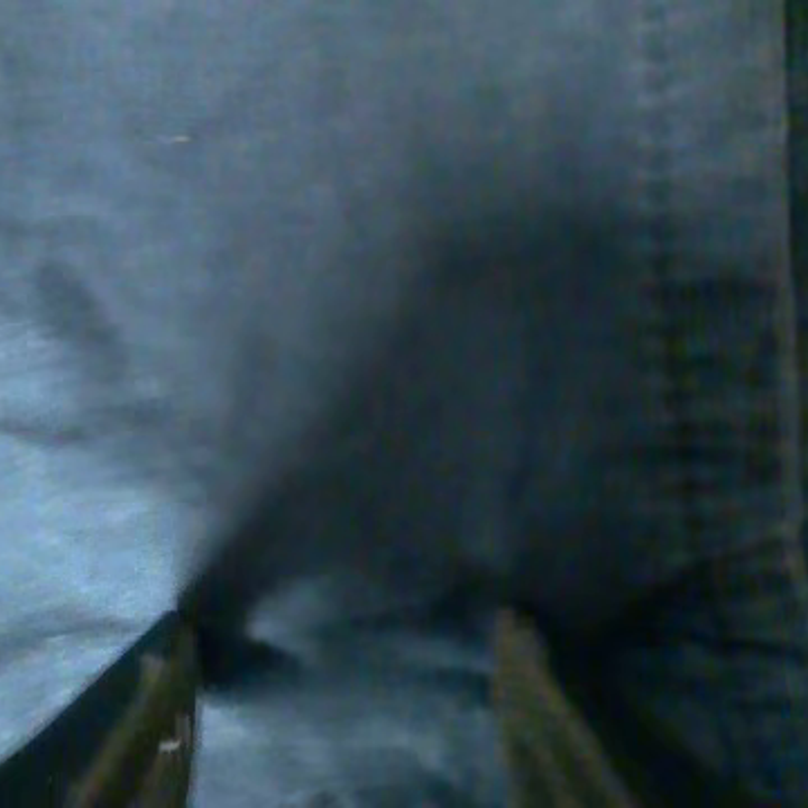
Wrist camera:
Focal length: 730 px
Question: Compared with the jaws, is the cloth at (138, 283) on the left or the right?
Answer: Relative to my fingers, the cloth at (138, 283) is on my left.

Question: Compute the depth of the cloth at (138, 283) in camera coordinates. Roughly is fine.
Answer: The cloth at (138, 283) sits 10cm from the camera.

Question: In the camera's picture, would you move the gripper up or down to point at the cloth at (138, 283)?
Answer: Aiming the end effector at the cloth at (138, 283) requires, in the camera image, a move up.

